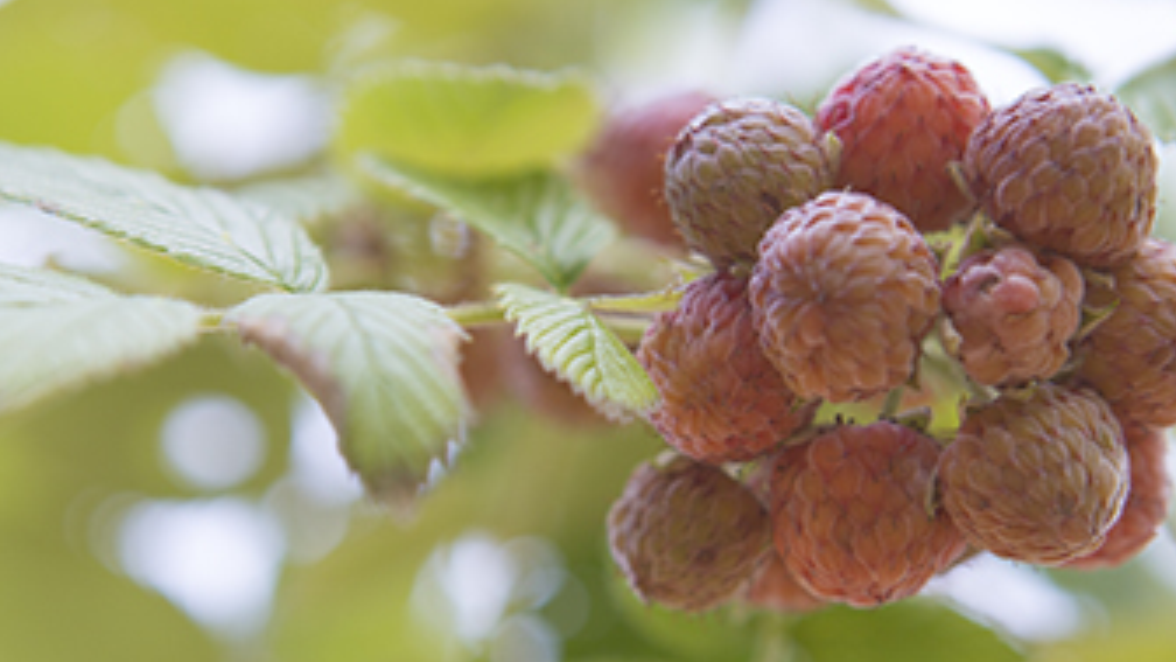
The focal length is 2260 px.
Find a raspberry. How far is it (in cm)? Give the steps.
Pixel: (845, 295)
Opposite edges: (841, 401), (848, 194)
Apparent span = √((848 − 841)² + (401 − 194)²) = 207 px
True span ≈ 1.2 cm
Depth = focal length × true span ÷ apparent span = 2260 × 1.2 ÷ 207 = 13.1 cm
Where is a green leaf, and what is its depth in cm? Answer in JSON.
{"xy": [134, 208], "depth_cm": 15.2}
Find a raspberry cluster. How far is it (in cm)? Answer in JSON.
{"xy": [904, 338], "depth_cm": 13.6}
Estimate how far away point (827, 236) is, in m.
0.135
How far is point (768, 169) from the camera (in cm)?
14.4
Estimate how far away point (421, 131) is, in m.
0.193
